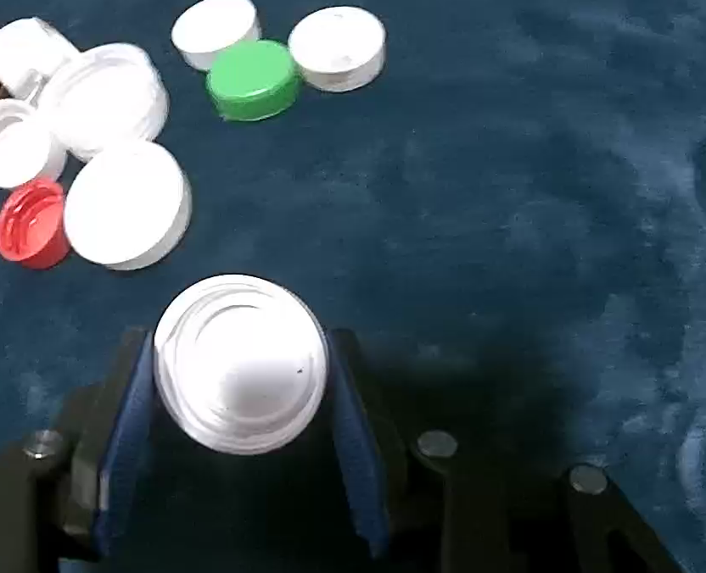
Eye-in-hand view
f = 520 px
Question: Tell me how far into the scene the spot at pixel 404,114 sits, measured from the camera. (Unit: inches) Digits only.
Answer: 5.9

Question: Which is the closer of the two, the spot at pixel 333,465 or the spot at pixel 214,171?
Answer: spot at pixel 333,465

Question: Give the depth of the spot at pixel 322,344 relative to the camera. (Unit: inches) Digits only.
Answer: 4.4

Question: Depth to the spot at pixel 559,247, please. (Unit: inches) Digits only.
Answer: 5.3

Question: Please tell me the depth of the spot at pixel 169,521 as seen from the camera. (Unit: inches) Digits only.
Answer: 4.6

